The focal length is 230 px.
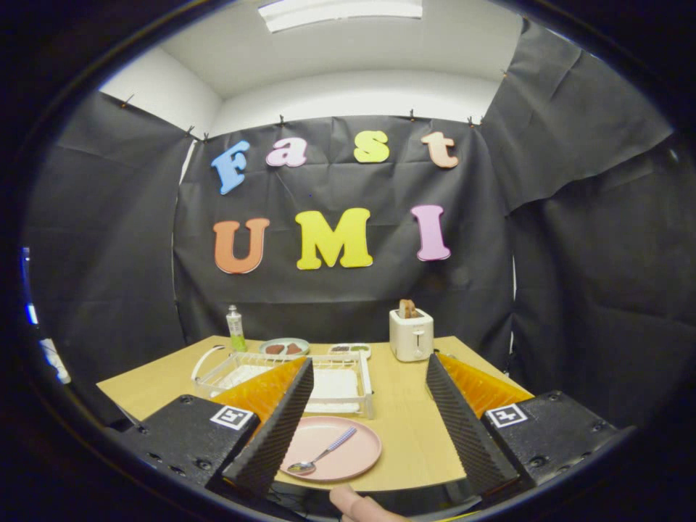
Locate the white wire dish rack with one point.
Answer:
(336, 380)

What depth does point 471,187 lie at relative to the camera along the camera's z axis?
1060mm

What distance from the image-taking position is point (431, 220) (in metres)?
1.063

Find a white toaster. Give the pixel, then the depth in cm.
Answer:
(411, 335), 69.4 cm

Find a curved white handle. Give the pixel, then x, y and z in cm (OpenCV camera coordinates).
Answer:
(196,367), at (-38.2, 29.2, 41.9)

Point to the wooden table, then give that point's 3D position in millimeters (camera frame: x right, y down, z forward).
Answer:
(409, 428), at (109, 377, 329)

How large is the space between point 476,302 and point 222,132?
6.476 ft

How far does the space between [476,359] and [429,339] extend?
0.184 m

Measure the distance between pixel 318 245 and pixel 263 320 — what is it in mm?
492

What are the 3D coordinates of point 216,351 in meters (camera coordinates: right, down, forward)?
(-0.562, 0.421, 0.790)

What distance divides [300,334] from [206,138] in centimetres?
156.0

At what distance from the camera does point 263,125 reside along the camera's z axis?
3.754ft

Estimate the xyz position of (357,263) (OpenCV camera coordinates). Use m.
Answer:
(0.041, 0.013, 1.069)

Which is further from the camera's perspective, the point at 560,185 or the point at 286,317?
the point at 286,317

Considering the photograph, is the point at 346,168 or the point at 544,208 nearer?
the point at 544,208

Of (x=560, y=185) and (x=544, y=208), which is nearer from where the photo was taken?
(x=560, y=185)

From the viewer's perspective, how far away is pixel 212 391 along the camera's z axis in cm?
37.6

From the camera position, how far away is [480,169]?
3.474 ft

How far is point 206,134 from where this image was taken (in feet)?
3.788

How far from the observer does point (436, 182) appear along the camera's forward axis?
1091 mm

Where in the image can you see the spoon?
(301,468)

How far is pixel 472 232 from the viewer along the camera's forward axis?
1046mm

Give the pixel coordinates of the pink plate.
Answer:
(351,457)
